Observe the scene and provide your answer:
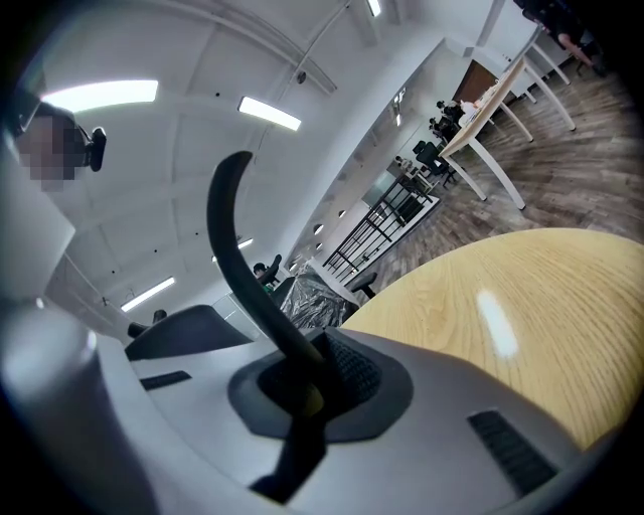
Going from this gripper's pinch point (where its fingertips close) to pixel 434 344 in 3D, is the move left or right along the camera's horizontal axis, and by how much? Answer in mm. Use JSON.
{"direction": "right", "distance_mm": 131}

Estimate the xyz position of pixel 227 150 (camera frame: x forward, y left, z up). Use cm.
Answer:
(234.1, 186.6, 203.3)

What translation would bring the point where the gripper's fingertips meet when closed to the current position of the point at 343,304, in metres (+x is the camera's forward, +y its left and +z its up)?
(0.907, -0.148, -0.295)

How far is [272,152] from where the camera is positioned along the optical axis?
10.180 feet

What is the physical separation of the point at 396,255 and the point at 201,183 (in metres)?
4.122

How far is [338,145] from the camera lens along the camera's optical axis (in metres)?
3.013

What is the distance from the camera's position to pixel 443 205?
231.9 cm

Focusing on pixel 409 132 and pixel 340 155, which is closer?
pixel 340 155

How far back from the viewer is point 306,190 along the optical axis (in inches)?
152.31

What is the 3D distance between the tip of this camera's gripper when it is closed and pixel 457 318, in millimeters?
161

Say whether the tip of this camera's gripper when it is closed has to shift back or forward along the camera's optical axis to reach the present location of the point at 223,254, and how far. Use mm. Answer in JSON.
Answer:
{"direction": "back", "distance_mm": 41}

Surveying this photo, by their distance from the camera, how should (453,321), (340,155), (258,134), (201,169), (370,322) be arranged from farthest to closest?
(340,155)
(258,134)
(201,169)
(370,322)
(453,321)

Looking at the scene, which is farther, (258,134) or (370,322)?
(258,134)

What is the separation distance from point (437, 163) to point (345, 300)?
357.8cm

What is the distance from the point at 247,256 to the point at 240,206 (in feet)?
6.116

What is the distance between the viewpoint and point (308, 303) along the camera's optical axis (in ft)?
3.283

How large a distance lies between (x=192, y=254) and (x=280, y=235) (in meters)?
2.761

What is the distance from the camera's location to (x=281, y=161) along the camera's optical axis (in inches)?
140.52

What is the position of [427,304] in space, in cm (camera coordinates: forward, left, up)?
(19.6, -15.6, -7.6)

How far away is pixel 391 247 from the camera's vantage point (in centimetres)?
338.7

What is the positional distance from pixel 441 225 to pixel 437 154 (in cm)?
188.4

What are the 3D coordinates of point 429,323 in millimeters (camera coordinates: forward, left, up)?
(164, -138, -91)

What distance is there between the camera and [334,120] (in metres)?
2.756

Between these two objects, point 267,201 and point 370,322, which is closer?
point 370,322

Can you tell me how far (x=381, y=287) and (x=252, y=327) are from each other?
3.535 meters

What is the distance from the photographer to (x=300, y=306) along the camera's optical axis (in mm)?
985

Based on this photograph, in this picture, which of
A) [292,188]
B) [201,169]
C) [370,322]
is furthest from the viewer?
[292,188]
